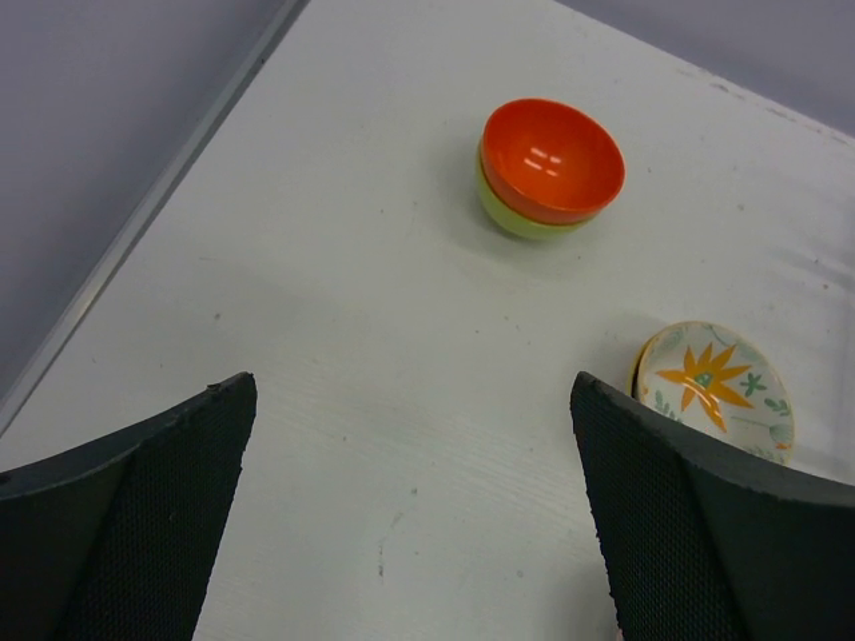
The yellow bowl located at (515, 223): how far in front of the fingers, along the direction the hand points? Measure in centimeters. 24.4 cm
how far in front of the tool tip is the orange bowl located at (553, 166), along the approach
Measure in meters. 0.301 m
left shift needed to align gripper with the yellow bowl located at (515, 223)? No
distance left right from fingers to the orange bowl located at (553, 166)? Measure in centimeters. Right by 10.7 cm
